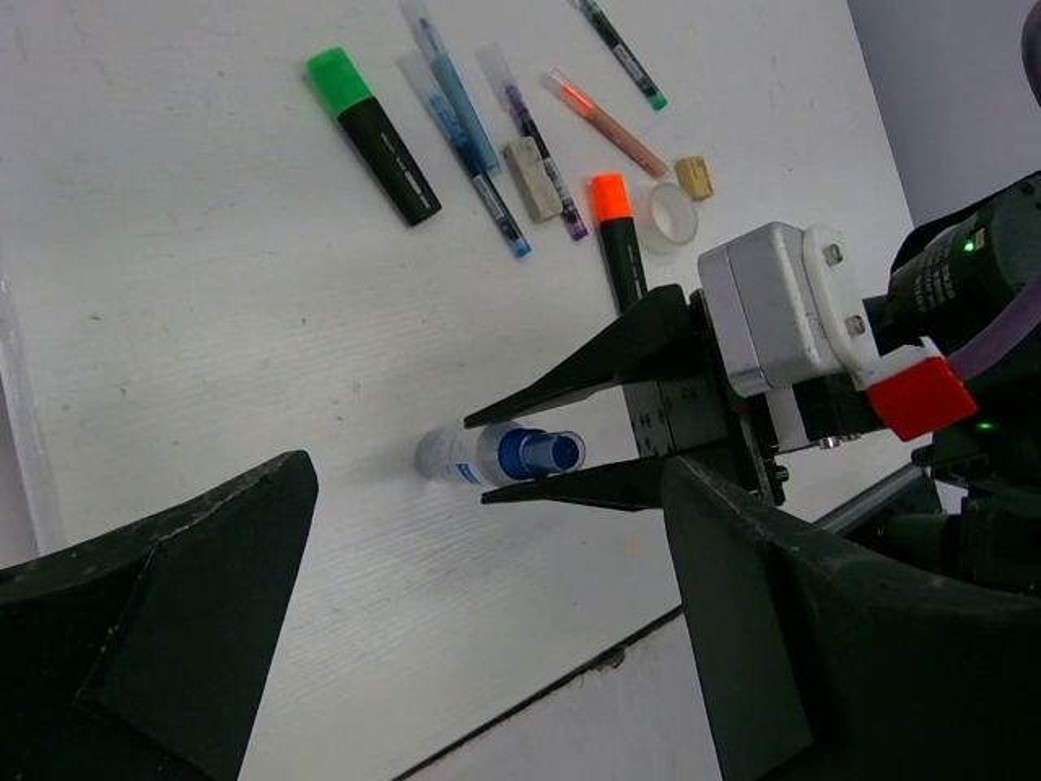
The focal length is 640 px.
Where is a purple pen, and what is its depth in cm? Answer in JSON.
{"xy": [493, 61], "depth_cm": 43.0}
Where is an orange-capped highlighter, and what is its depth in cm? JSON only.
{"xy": [612, 210], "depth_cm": 44.7}
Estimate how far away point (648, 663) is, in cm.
42.4
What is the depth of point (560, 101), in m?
0.46
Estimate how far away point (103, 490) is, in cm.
28.7
